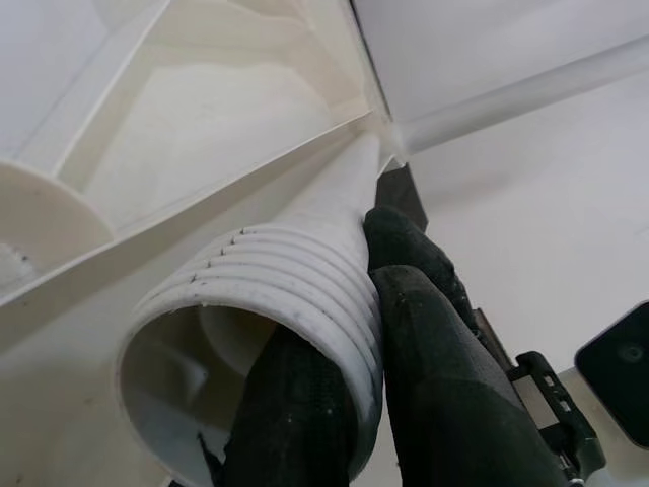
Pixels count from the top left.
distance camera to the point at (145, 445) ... 71 millimetres
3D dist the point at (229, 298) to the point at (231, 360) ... 33 millimetres
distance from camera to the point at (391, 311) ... 70 millimetres
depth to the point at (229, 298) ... 60 millimetres
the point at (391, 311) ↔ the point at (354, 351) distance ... 11 millimetres
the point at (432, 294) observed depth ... 73 millimetres
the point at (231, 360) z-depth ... 88 millimetres
